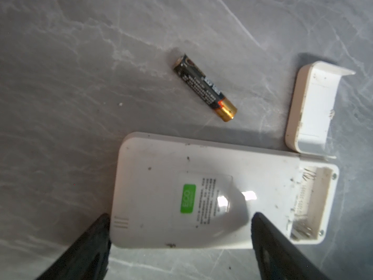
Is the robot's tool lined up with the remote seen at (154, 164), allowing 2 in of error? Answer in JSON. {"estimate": true}
